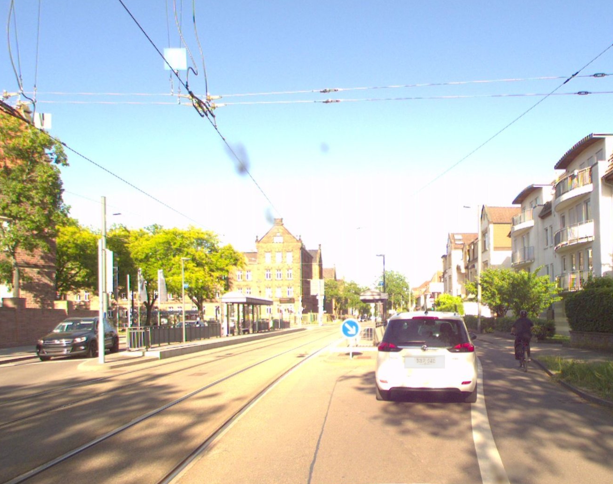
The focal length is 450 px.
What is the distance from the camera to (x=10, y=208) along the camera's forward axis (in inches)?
1378

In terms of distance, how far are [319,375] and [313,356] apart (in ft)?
19.4

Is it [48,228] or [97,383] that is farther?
[48,228]

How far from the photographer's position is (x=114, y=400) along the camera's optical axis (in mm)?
9287

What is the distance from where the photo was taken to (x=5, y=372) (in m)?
15.4

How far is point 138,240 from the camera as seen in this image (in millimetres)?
60362

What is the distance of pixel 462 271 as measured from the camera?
6064 centimetres

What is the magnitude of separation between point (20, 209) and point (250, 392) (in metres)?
31.1

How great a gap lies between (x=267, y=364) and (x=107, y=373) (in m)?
4.60

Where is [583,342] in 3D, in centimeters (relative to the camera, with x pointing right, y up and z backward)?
(1084, -375, -1573)

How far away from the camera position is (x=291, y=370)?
42.9 feet

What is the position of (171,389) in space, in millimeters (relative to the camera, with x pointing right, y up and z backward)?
(-2833, -3227, -10290)

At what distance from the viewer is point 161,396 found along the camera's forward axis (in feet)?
30.8

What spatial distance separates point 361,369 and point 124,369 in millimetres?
7752

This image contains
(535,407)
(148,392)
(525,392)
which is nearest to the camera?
(535,407)

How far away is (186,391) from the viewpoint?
9947 millimetres

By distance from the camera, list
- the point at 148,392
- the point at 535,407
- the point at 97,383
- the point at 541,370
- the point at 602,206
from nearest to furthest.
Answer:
the point at 535,407 → the point at 148,392 → the point at 541,370 → the point at 97,383 → the point at 602,206

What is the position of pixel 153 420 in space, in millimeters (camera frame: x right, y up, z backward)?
(-2302, -2751, -7285)

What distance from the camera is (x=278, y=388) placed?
966 cm

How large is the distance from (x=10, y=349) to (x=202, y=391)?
2021 cm

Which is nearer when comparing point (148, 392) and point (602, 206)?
point (148, 392)

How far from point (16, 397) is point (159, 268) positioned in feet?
159

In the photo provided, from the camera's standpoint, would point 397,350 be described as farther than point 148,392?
No
